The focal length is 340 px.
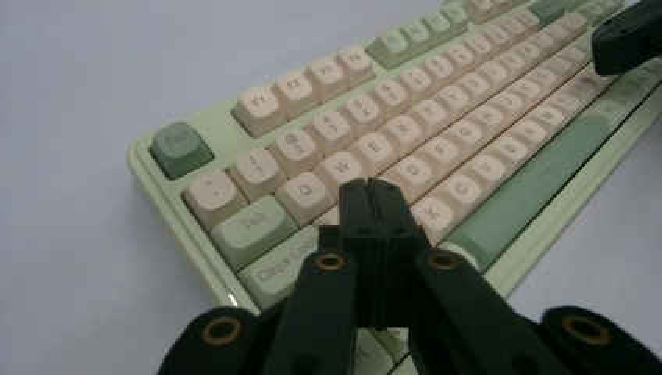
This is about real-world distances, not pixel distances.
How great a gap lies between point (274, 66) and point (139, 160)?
11.9 centimetres

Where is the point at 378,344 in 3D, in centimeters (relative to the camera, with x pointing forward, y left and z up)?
(10.3, -1.4, -4.8)

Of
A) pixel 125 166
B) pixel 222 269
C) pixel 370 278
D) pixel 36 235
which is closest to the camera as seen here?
pixel 370 278

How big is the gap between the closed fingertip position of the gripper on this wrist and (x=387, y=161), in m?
0.042

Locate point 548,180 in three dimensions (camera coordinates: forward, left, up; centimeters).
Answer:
(15.0, -9.7, 0.3)

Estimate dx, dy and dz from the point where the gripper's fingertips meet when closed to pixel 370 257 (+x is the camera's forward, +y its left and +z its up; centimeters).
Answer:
(-3.8, 0.1, -0.8)

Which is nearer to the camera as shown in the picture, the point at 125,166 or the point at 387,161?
the point at 387,161

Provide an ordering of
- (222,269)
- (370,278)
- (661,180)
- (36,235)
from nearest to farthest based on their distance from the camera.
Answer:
(370,278), (222,269), (36,235), (661,180)

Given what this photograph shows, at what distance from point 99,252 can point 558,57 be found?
27.1cm

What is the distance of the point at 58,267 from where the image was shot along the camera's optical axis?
0.452 ft

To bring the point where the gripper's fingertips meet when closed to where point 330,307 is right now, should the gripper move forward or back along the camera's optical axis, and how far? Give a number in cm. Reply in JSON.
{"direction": "back", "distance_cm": 5.5}

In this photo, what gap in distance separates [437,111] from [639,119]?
0.124m

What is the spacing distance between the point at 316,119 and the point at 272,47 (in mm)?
117

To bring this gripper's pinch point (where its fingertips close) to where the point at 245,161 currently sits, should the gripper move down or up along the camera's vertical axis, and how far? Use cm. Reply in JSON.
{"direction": "up", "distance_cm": 1.8}

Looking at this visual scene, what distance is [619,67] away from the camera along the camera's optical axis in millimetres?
170

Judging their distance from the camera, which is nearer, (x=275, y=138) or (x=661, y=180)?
(x=275, y=138)

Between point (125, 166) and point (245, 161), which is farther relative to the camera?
point (125, 166)

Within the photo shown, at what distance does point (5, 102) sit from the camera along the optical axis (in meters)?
0.187

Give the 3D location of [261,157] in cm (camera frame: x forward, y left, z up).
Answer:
(13.5, 2.8, 1.2)

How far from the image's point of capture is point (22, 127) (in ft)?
0.583

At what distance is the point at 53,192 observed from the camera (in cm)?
15.7

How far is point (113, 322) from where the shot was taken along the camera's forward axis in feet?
0.418

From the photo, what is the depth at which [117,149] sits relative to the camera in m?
0.175

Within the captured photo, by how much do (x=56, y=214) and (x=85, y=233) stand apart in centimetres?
1.8

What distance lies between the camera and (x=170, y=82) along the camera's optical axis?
207 mm

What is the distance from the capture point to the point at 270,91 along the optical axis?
158 mm

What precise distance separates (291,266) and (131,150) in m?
0.083
